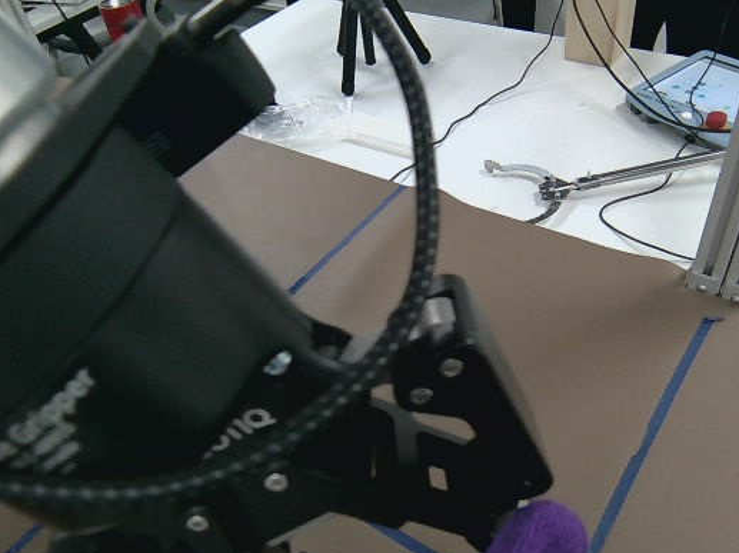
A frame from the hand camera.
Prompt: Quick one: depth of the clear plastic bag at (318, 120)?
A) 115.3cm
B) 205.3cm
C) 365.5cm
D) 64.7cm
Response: A

